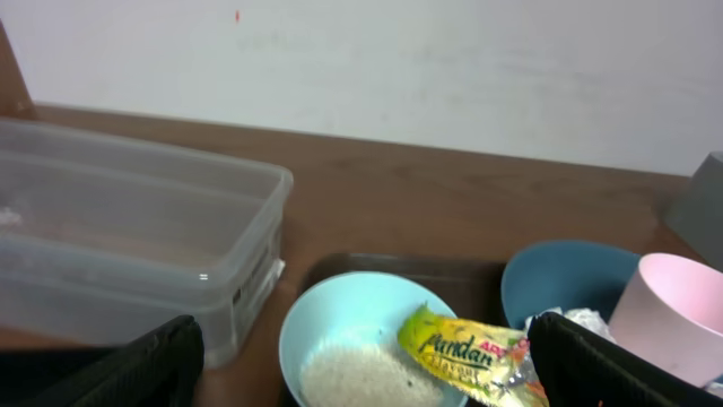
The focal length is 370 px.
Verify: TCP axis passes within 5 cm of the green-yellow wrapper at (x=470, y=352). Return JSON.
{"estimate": false}

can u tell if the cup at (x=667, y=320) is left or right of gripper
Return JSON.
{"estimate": "right"}

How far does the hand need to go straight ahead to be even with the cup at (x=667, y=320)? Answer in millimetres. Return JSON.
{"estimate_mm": 100}

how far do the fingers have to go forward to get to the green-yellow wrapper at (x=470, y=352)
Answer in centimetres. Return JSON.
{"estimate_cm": 8.1}

